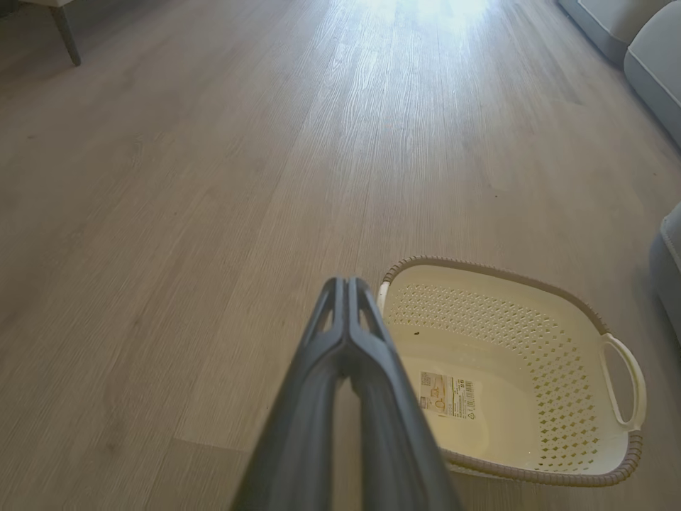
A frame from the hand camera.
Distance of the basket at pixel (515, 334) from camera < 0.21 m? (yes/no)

no

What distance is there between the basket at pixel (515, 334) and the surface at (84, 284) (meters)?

0.660 m

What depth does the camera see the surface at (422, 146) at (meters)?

0.873 m

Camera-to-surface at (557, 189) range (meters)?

0.846 m

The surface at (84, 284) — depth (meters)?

0.541 m

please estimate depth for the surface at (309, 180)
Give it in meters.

0.740 m

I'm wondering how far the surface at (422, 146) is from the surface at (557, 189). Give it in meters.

0.359 m

